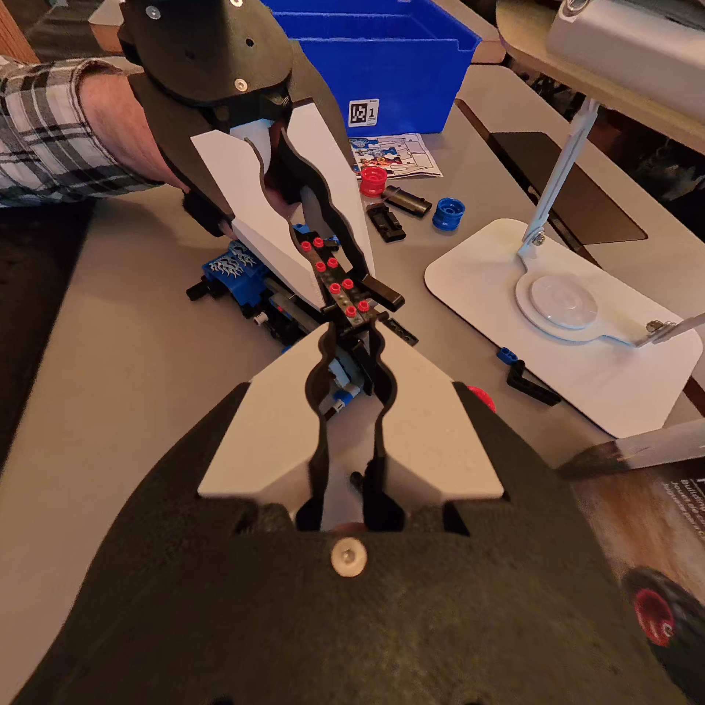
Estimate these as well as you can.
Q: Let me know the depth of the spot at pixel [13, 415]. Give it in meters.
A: Around 0.196 meters.
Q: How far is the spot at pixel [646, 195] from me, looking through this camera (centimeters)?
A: Depth: 40.0 centimeters.
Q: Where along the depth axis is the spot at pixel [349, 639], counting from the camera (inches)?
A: Estimated at 1.6 inches.
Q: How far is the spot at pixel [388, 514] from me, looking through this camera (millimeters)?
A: Depth: 181 millimeters.
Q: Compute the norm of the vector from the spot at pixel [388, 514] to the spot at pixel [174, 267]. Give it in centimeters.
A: I get 27.8 centimeters.
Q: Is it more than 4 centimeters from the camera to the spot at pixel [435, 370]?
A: yes
